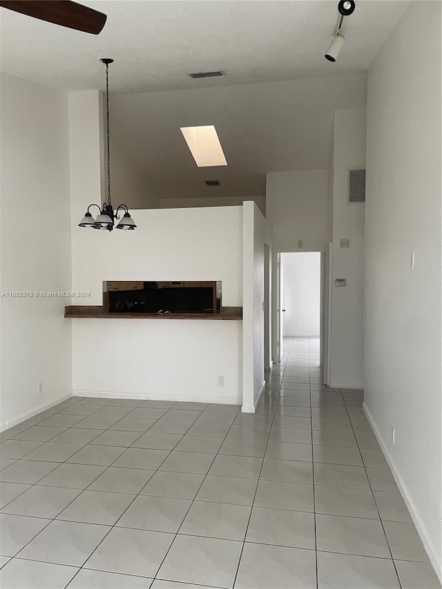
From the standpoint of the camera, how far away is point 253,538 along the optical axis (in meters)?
2.55

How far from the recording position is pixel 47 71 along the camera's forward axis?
180 inches

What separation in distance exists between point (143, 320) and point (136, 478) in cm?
232

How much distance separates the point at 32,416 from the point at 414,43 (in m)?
4.69

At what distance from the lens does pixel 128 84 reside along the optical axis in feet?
16.5

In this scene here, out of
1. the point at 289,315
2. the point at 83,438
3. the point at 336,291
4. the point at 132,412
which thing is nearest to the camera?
the point at 83,438

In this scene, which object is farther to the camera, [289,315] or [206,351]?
[289,315]

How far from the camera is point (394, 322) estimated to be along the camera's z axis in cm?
341

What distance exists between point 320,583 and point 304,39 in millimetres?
3940

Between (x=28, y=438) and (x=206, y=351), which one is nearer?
(x=28, y=438)

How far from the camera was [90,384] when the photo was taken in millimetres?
5523

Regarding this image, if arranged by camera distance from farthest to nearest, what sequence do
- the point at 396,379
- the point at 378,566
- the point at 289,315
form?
the point at 289,315, the point at 396,379, the point at 378,566

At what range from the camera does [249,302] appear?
193 inches

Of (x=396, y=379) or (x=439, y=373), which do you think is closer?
(x=439, y=373)

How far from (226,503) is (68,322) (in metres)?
3.24

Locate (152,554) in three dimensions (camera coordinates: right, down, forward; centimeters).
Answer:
(-36, 136, 241)

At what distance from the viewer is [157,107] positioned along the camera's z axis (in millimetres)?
5785

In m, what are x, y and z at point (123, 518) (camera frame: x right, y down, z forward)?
(-0.58, 1.35, 2.77)

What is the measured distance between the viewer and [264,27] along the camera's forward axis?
3.69 m

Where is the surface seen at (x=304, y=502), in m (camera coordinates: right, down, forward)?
(0.54, 1.34, 2.97)

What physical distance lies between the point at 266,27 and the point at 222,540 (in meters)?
3.70

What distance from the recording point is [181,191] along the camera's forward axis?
8.55 meters

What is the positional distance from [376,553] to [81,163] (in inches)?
191
